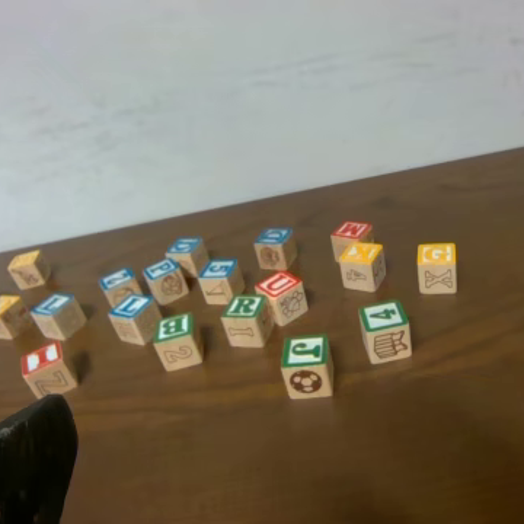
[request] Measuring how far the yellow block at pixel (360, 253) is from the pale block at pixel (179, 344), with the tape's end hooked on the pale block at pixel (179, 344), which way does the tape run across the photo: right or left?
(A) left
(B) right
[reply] B
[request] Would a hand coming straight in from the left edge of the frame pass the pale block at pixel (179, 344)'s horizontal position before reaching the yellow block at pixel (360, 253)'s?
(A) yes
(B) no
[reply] A
